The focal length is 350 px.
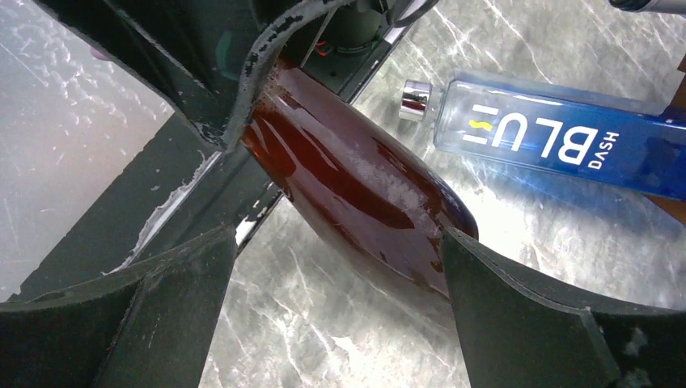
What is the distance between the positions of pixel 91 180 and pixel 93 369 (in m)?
0.278

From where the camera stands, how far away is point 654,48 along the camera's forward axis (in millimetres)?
385

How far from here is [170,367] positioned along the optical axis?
3.86 inches

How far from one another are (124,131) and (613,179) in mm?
405

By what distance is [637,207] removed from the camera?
13.35 inches

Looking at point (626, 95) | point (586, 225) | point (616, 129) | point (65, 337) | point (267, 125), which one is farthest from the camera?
point (626, 95)

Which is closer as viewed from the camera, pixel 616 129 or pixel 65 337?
pixel 65 337

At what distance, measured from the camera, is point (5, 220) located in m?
0.276

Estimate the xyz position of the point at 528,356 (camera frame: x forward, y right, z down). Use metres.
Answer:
(0.075, 0.039, 0.035)

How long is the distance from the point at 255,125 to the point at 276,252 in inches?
7.16

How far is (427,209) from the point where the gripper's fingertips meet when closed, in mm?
45

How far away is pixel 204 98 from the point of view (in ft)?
0.374

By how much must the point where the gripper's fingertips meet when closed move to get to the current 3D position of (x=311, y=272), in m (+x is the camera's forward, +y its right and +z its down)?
(0.145, -0.026, 0.049)

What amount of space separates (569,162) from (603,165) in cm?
2.4

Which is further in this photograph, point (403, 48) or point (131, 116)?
point (403, 48)

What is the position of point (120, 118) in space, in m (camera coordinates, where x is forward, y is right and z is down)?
(0.305, -0.200, -0.065)

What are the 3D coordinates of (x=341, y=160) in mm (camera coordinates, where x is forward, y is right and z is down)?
(144, -3, -13)

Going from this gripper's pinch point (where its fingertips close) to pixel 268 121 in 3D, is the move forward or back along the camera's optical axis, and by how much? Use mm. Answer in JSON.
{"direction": "back", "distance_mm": 18}

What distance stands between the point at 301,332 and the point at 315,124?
8.07 inches

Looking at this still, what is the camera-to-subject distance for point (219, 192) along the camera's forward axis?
0.300m

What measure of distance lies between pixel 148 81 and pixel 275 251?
0.202 meters

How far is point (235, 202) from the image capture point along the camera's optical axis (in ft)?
0.985

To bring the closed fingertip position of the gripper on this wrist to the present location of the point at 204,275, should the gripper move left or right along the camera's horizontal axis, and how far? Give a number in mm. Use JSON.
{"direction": "left", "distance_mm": 44}

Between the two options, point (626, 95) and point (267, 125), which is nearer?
point (267, 125)

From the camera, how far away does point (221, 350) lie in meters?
0.274

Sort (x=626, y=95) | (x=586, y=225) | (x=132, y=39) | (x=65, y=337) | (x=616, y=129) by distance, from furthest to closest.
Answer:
1. (x=626, y=95)
2. (x=586, y=225)
3. (x=616, y=129)
4. (x=132, y=39)
5. (x=65, y=337)

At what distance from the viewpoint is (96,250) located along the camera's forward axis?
0.908 feet
